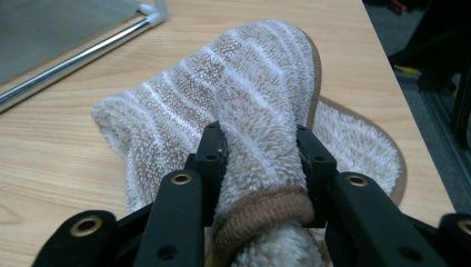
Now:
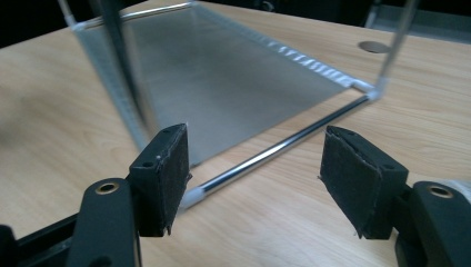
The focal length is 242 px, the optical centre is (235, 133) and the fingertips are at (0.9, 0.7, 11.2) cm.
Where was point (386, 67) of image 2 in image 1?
out of view
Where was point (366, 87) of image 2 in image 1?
[149, 10]
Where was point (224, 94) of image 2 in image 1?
out of view
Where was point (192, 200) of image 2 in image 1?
out of view
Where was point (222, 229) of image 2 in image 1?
out of view
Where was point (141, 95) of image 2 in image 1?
out of view
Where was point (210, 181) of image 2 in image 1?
out of view
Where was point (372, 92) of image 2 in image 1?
[153, 14]
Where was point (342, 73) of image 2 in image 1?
[128, 1]
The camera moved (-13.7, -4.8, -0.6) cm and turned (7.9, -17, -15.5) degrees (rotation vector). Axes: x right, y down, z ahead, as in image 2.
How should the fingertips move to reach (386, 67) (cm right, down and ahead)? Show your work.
Same point in image 1: out of view, so can't triangulate
Depth by eye ≈ 26.7 cm
Right of the camera ≈ 16.8 cm
Down from the camera ≈ -7.4 cm
From the fingertips = (right, down, depth) − fingertips = (16.8, -7.4, 26.7) − (0.9, 0.7, 11.2) = (15.9, -8.1, 15.5) cm
Would closing now pinch that exact spot? no
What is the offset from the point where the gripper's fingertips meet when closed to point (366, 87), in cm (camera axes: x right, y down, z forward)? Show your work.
Same point in image 1: (149, 10)
Lens distortion: small
Corrected for the turn = (149, 10) rotated by (-7.9, 17, 15.5) degrees = (254, 46)
Shift in x = 254 − 366 = -112 px
Pixels from centre = 254 − 235 = 19 px
Depth = (focal length × move right − pixels from centre × move ahead) / shift = (242 × (-13.7) − 19 × (-0.6)) / (-112) = (-3315.4 − (-11.4)) / (-112) = -3304 / (-112) = 29.5 cm
Right of the camera = (x − centre x) × depth / focal length = (366 − 235) × 29.5 / 242 = 16.0 cm
Down from the camera = (y − centre y) × depth / focal length = (87 − 133) × 29.5 / 242 = -5.6 cm
From the fingertips = (right, down, depth) − fingertips = (16.0, -5.6, 29.5) − (0.9, 0.7, 11.2) = (15.1, -6.3, 18.3) cm
Would closing now pinch that exact spot? no
